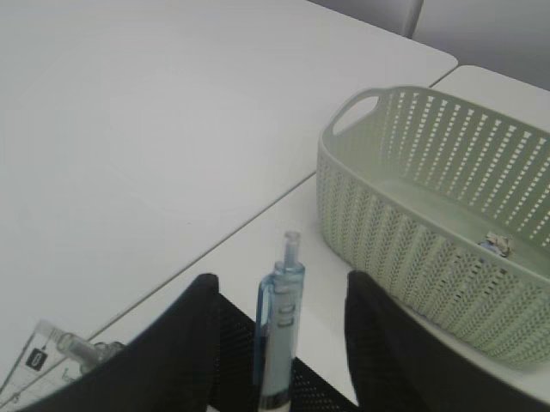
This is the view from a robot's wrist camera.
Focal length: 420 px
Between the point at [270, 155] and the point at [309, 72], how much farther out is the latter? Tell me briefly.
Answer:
151 millimeters more distance.
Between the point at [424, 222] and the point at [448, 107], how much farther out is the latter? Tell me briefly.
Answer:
121 millimeters more distance.
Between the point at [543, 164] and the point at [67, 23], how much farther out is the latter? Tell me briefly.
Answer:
281 millimeters more distance.
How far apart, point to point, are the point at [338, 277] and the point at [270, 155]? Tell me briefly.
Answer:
Just about 154 millimeters.
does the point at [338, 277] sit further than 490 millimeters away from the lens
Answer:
nope
